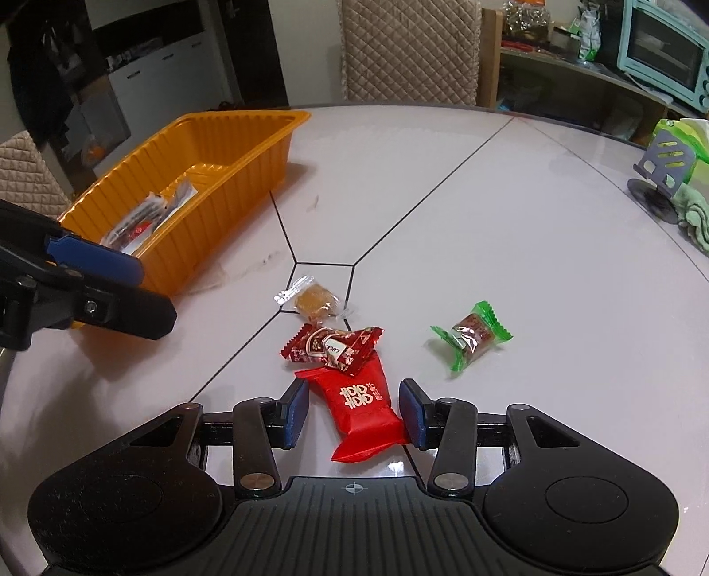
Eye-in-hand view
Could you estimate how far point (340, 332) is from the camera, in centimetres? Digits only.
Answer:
18.9
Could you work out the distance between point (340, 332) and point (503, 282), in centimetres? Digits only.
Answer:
12.3
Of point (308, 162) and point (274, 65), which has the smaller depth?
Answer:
point (308, 162)
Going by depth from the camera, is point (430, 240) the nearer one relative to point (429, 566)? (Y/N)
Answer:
N
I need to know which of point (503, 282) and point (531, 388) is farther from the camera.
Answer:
point (503, 282)
